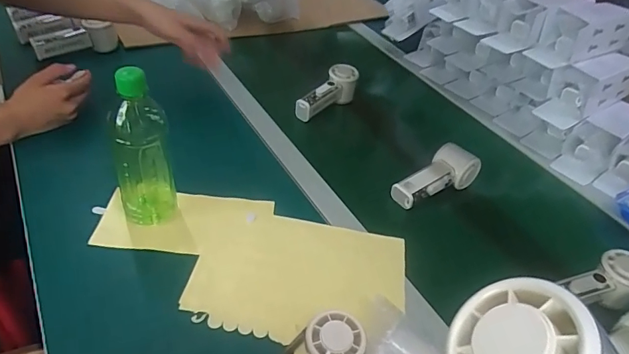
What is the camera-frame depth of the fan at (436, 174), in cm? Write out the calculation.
Edges: (401, 207), (470, 153)
True span parallel to the image plane ≈ 13.5 cm
Apparent span = √((470 − 401)² + (207 − 153)²) = 88 px
Focal length ≈ 450 px
Distance from the camera = focal length × true span ÷ apparent span = 450 × 13.5 ÷ 88 = 69.0 cm
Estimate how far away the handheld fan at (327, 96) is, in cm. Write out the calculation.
Edges: (302, 121), (356, 68)
True span parallel to the image plane ≈ 14.3 cm
Apparent span = √((356 − 302)² + (121 − 68)²) = 76 px
Distance from the camera = focal length × true span ÷ apparent span = 450 × 14.3 ÷ 76 = 84.7 cm
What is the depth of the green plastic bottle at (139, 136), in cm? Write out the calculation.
Edges: (131, 66), (151, 224)
True span parallel to the image plane ≈ 19.0 cm
Apparent span = √((151 − 131)² + (224 − 66)²) = 159 px
Distance from the camera = focal length × true span ÷ apparent span = 450 × 19.0 ÷ 159 = 53.8 cm
